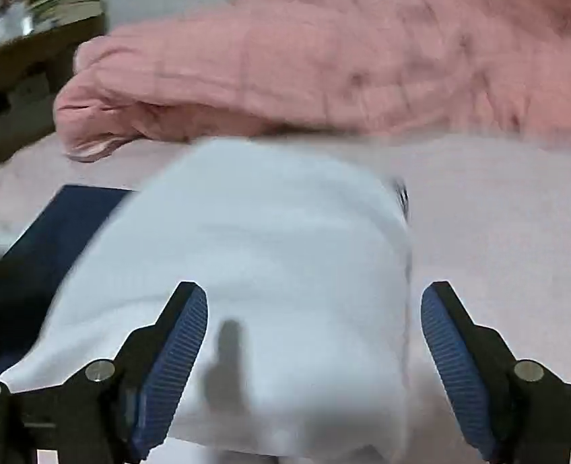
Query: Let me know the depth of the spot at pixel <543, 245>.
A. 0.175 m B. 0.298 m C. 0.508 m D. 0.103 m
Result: B. 0.298 m
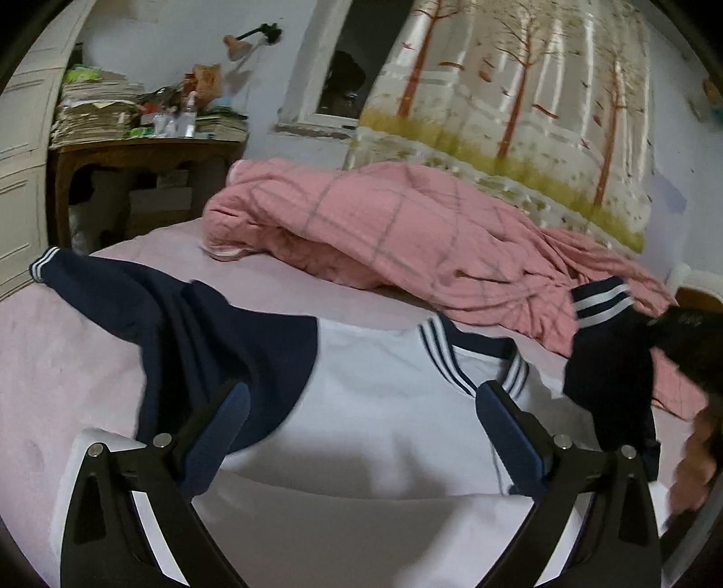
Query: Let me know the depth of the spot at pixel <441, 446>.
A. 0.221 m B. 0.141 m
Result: A. 0.221 m
